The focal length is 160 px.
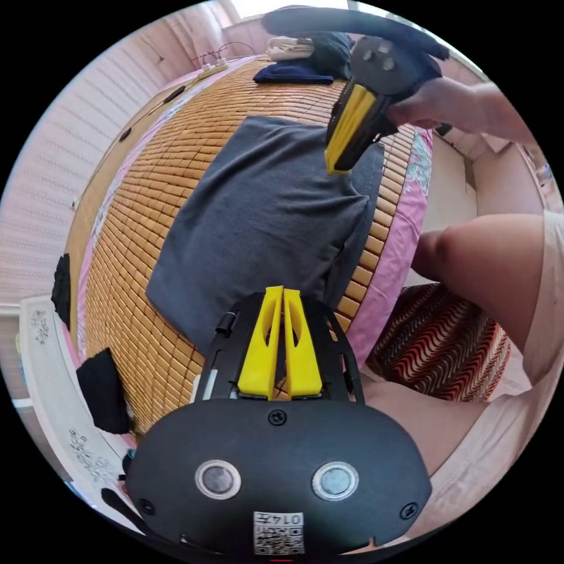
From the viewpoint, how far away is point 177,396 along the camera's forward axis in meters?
0.281

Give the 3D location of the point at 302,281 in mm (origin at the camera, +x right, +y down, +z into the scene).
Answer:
(25, -8, 244)

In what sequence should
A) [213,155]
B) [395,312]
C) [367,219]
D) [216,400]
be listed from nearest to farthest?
[216,400], [367,219], [213,155], [395,312]

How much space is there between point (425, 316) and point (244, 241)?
486 mm

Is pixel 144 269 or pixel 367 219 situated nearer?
pixel 367 219

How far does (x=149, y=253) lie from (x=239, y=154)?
30.6 cm

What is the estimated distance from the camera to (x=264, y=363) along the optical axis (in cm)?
7.0

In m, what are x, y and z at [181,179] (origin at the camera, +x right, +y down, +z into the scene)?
(-0.259, -0.269, 0.313)

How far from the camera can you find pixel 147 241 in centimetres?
32.0

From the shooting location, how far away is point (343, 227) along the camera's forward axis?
0.235 meters

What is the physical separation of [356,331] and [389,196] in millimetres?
236

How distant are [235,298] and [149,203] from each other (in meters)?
0.389

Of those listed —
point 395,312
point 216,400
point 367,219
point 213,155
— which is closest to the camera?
point 216,400

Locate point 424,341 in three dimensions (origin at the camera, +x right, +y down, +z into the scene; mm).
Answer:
(328, 127, 294)

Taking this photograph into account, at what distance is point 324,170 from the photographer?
0.244 metres

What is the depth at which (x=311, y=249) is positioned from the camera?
24.4 centimetres

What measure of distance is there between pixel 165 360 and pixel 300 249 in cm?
36.3

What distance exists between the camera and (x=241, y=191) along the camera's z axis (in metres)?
0.270

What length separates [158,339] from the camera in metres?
0.293

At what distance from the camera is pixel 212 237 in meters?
0.276

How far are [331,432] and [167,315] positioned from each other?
1.098ft

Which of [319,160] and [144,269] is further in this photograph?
[144,269]
